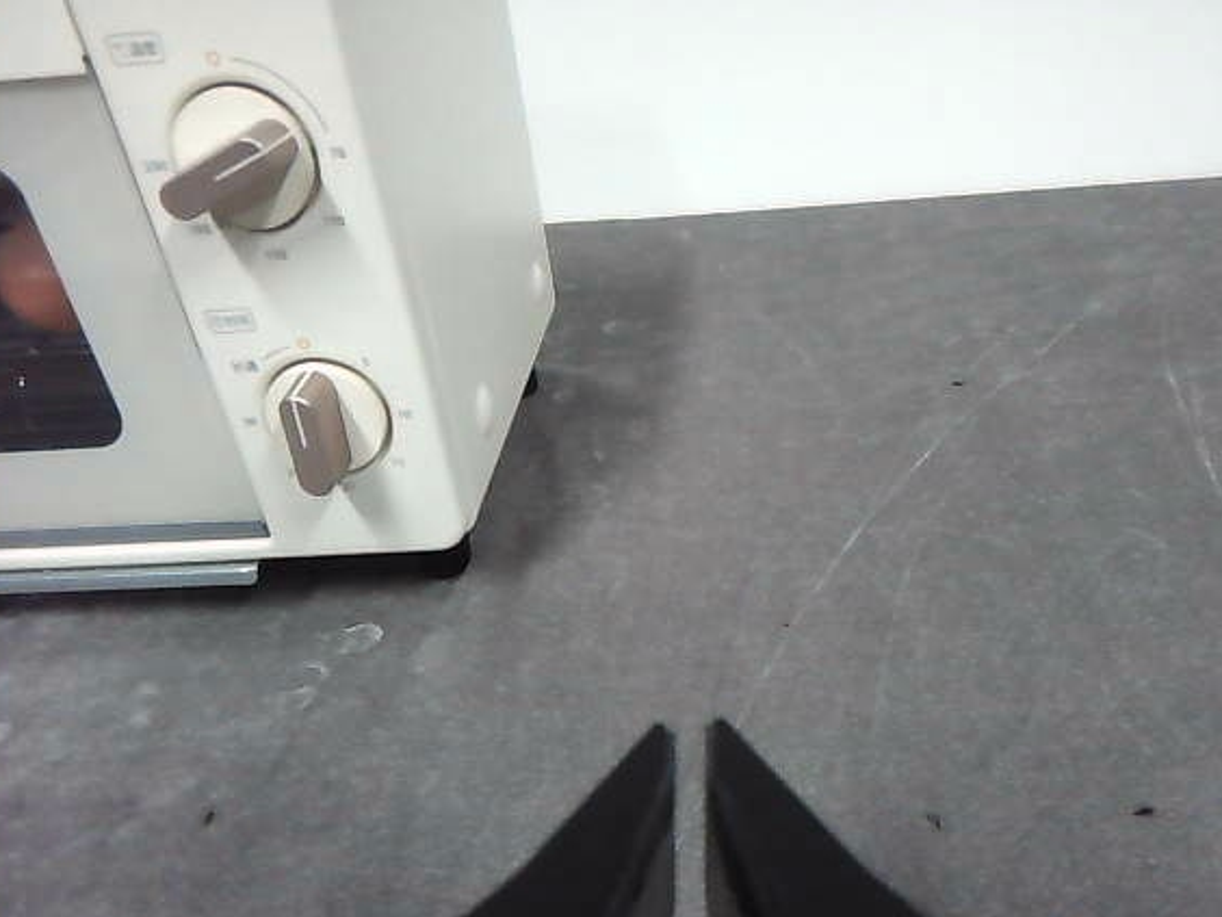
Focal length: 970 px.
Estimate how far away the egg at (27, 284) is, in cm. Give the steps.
Physical span ≈ 2.8 cm
Opposite edges: (5, 233), (48, 330)
Apparent span = sqrt((48 - 5)^2 + (330 - 233)^2) = 106 px
Depth = focal length * physical span / apparent span = 970 * 2.8 / 106 = 25.6 cm
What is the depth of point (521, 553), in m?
0.359
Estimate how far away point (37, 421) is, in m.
0.301
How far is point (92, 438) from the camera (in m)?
0.304
